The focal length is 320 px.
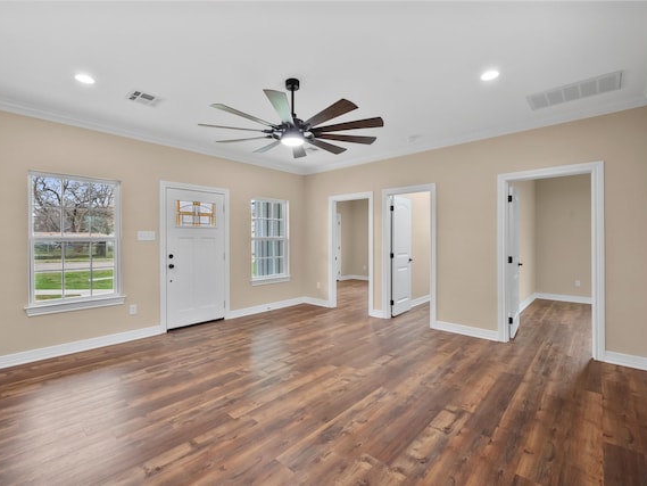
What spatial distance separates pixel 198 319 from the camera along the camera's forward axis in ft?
16.1

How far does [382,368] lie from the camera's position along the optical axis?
335 cm

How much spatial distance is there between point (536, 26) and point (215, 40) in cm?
227

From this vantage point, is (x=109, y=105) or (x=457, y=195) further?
(x=457, y=195)

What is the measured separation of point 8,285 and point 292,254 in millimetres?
4122

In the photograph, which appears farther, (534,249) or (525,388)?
(534,249)

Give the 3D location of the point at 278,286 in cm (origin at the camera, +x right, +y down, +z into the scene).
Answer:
(-88, 83, 613)

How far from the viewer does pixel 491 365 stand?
342 centimetres

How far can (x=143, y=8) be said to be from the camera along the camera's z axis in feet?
6.69

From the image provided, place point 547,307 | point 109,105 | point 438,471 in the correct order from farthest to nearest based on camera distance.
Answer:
point 547,307, point 109,105, point 438,471

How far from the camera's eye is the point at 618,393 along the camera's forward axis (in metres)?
2.83

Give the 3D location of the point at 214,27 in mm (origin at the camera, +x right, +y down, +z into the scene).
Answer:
(-768, -1505, 2233)

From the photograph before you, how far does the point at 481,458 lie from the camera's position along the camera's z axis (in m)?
1.98

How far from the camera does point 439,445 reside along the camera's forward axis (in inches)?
82.7

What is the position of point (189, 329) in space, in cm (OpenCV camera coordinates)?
(-199, 128, 470)

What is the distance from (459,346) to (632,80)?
10.4ft

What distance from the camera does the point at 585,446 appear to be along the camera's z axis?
2103 mm

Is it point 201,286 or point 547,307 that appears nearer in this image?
point 201,286

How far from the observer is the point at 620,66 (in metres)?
2.77

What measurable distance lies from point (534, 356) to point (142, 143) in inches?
219

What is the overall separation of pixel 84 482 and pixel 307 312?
420 centimetres

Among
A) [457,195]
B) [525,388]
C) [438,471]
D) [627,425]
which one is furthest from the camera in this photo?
[457,195]

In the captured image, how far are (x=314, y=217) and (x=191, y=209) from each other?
2430 mm
